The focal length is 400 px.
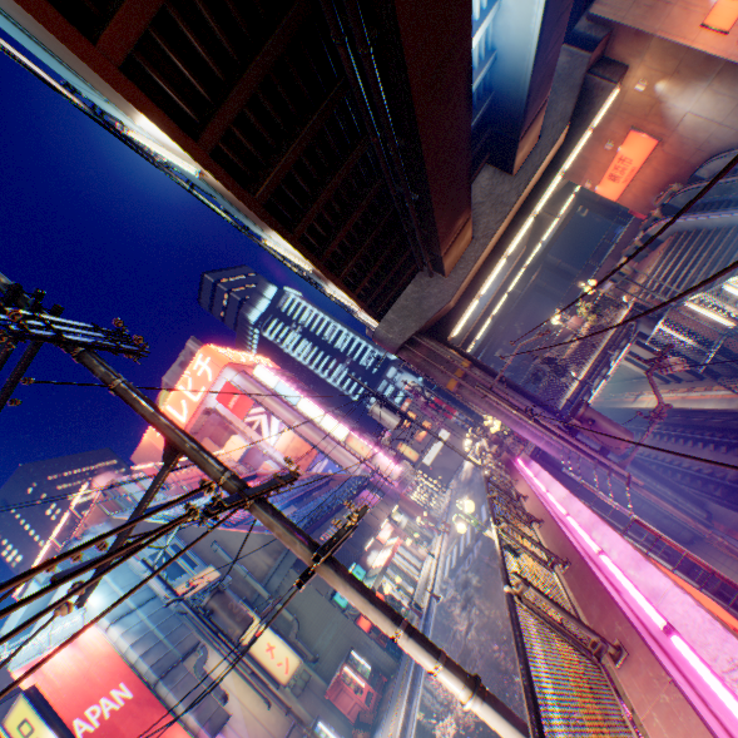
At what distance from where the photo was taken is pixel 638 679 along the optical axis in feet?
13.0

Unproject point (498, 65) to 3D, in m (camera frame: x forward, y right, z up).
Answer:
(12.77, 4.20, 9.88)

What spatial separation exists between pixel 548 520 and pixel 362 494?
28.4 metres

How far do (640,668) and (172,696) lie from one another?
14887mm

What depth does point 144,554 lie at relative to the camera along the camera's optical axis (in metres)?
17.7

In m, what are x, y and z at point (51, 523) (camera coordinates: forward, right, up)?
(62.49, -48.68, -23.58)

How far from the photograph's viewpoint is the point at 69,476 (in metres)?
66.8

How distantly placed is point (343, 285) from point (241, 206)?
5573 millimetres

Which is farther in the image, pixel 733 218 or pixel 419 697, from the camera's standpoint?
pixel 733 218

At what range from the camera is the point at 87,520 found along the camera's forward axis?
26.5 metres

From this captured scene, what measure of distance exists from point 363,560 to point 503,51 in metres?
25.5

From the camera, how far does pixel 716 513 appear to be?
50.8 feet

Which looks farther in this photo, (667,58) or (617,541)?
(667,58)

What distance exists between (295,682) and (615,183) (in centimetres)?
3237

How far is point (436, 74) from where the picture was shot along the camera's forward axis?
781 cm

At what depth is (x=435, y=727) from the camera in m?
11.1

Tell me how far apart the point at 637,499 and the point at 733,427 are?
27.0ft

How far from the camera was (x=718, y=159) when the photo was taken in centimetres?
1947

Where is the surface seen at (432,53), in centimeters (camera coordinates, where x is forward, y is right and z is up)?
(728, 119, 586)

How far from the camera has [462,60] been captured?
8.35m

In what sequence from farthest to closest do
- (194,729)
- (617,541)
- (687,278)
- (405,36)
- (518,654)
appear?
1. (687,278)
2. (194,729)
3. (617,541)
4. (405,36)
5. (518,654)

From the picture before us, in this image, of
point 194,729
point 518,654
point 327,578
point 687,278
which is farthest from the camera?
point 687,278

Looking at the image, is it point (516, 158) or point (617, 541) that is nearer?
point (617, 541)
